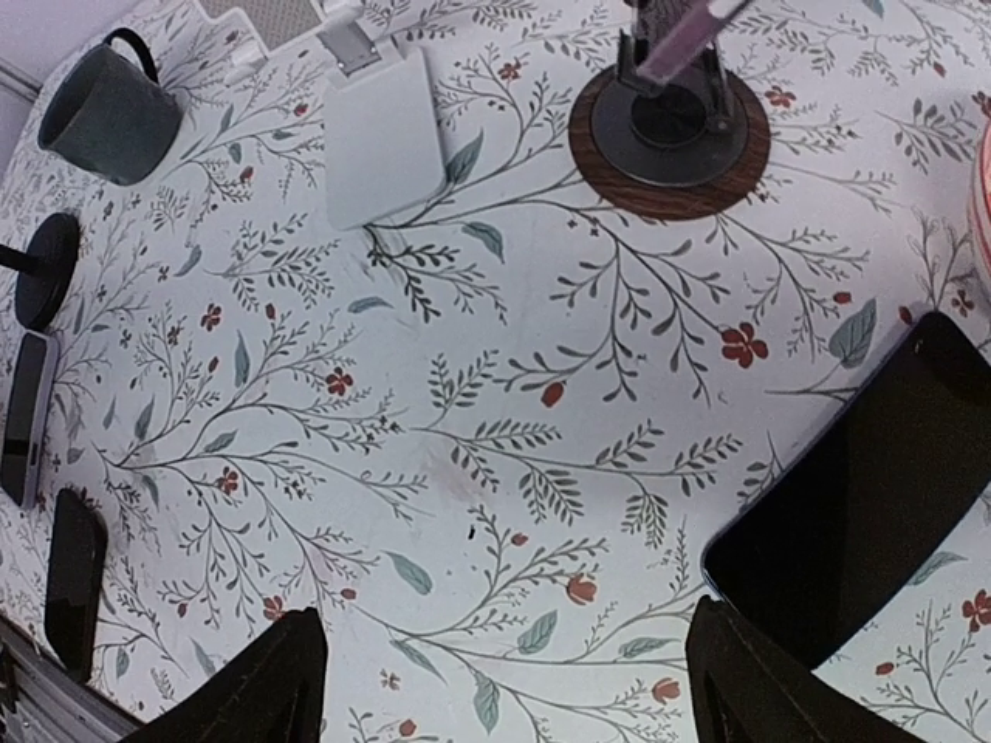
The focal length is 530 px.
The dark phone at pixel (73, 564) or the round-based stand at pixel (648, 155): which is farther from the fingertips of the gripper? the dark phone
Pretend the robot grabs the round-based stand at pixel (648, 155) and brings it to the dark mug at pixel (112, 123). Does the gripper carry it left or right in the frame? left
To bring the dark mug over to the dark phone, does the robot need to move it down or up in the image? down
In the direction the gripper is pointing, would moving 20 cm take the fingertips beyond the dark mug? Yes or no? no
